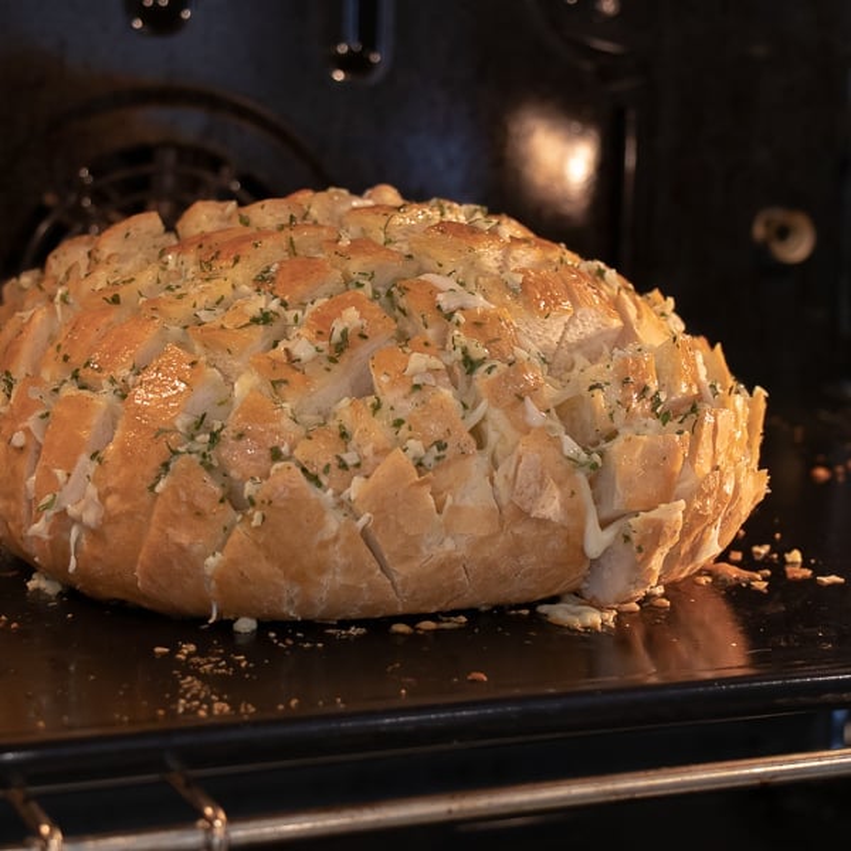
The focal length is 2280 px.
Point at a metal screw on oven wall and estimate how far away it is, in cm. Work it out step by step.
Position in the image: (785, 234)
Edge pixels: (755, 219), (813, 248)
Apparent size = sqrt((813 - 755)^2 + (248 - 219)^2) = 65 px
Real size ≈ 2.3 cm
Depth = focal length * real size / apparent size = 2280 * 2.3 / 65 = 80.7 cm
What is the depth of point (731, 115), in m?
0.786
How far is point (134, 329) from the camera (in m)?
0.532
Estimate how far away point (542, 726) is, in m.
0.484
